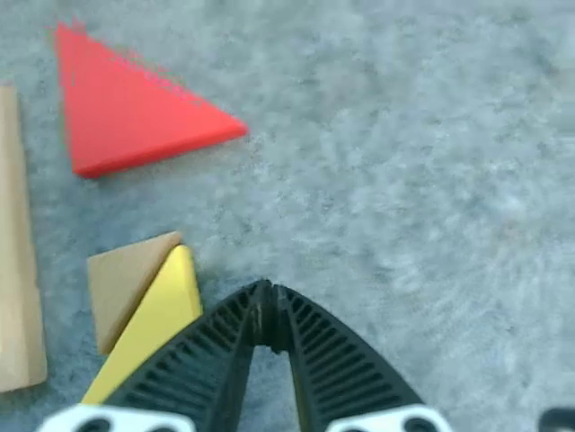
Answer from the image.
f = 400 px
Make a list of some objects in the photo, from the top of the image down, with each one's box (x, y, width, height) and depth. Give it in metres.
- red triangular block: [56, 23, 191, 154]; 0.151 m
- long wooden block: [0, 86, 47, 306]; 0.140 m
- brown wooden triangle: [88, 232, 93, 122]; 0.139 m
- yellow triangular block: [83, 246, 119, 158]; 0.134 m

